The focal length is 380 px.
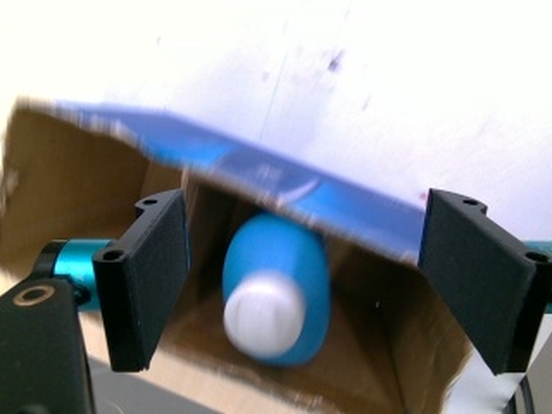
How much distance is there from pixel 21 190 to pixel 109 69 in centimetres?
16.9

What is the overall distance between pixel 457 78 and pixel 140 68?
271 millimetres

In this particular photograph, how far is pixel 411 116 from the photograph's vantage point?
1.012 ft

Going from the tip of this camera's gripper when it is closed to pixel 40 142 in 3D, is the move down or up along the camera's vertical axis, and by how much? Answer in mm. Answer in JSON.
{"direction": "up", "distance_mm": 46}

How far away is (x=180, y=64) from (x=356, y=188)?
0.618 ft

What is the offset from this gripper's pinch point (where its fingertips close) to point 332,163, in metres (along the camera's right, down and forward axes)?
(0.040, -0.046, 0.212)

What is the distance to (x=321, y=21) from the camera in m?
0.304

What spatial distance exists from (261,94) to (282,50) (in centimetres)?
3.9

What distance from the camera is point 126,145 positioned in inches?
12.10

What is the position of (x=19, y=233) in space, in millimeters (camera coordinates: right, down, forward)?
(-158, 17, 228)

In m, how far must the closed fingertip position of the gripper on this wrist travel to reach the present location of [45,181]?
0.198

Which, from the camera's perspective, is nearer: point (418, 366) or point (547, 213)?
point (418, 366)

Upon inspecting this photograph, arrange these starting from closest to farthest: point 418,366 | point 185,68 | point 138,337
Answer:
point 138,337, point 418,366, point 185,68

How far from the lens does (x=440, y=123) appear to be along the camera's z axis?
1.003ft

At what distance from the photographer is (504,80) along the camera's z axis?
0.959ft

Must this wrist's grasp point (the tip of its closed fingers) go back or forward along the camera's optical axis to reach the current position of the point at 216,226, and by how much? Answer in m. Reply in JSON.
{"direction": "forward", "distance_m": 0.206}

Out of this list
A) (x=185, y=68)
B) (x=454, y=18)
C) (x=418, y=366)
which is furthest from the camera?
(x=185, y=68)

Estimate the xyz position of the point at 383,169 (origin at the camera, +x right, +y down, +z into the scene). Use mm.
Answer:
(92, -32, 320)

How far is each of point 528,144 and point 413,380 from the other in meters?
0.206

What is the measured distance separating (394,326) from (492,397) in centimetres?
13.8

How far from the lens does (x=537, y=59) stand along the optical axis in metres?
0.286

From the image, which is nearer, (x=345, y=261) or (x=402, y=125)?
(x=402, y=125)

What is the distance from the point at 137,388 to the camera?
410 millimetres

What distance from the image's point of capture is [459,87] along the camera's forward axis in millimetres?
298

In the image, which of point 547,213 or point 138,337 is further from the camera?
point 547,213

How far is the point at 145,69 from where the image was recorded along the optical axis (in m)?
0.336

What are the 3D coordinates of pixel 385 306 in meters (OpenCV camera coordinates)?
(0.098, 0.089, 0.337)
